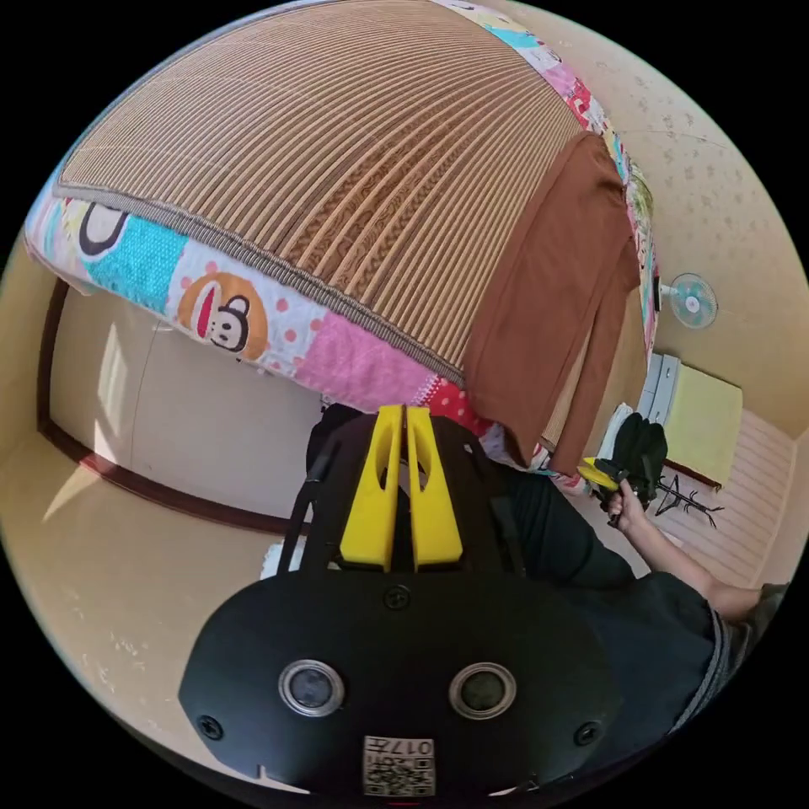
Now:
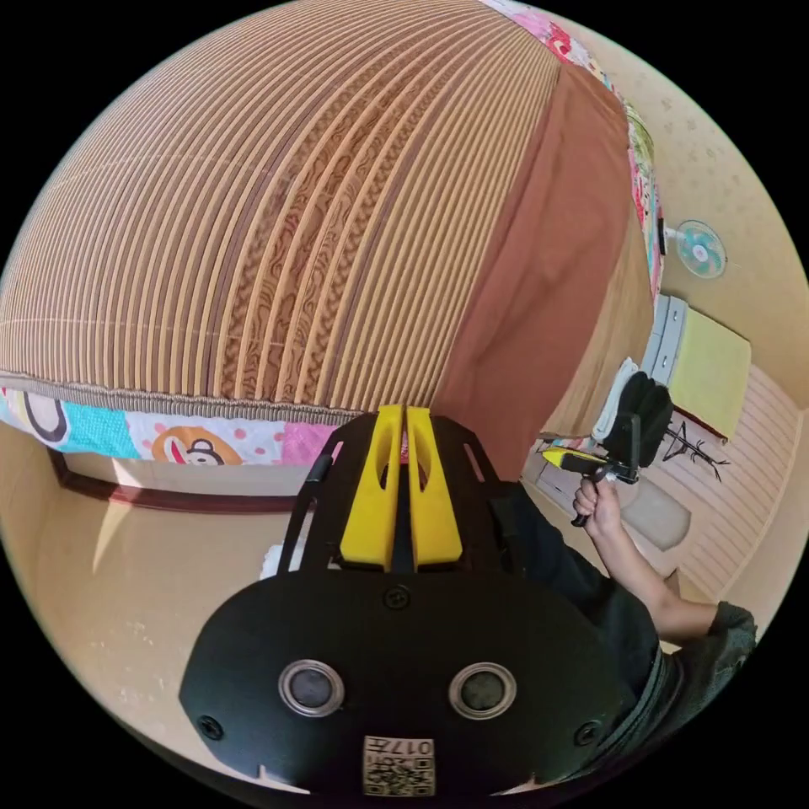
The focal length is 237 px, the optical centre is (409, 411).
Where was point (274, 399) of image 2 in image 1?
[328, 282]
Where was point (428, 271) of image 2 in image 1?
[466, 239]
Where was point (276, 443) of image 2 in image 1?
[310, 332]
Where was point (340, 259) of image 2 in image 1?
[408, 204]
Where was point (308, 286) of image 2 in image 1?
[383, 211]
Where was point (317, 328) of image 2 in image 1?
[381, 241]
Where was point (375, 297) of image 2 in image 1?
[427, 240]
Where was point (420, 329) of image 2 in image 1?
[455, 279]
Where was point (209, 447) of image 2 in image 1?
[244, 309]
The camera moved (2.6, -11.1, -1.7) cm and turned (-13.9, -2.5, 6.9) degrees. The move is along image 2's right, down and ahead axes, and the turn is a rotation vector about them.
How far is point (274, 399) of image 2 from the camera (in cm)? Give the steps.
Same point in image 1: (328, 282)
Lens distortion: too large to triangulate
Depth ≈ 14.4 cm
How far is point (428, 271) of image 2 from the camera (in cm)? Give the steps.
Same point in image 1: (466, 239)
Lens distortion: too large to triangulate
Depth ≈ 16.3 cm
